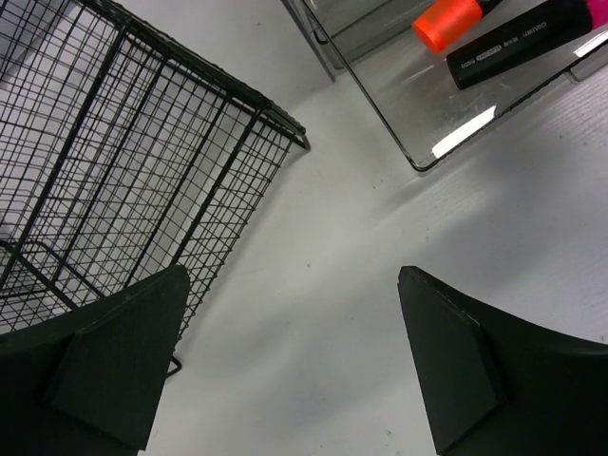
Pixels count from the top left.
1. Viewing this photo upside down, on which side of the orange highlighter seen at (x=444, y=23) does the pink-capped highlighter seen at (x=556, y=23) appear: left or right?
left
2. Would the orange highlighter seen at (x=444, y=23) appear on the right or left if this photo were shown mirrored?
left
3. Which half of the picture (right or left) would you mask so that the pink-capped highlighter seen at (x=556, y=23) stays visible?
left
